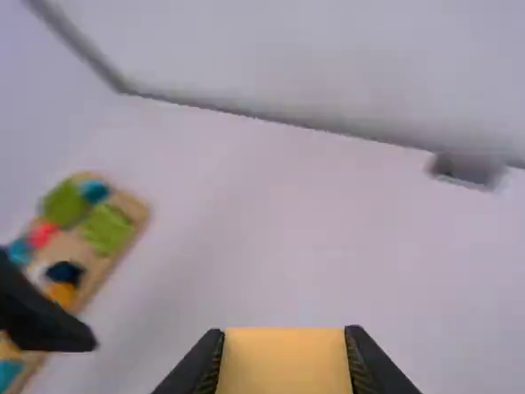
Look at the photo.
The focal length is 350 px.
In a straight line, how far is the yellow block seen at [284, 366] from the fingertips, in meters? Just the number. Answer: 0.011
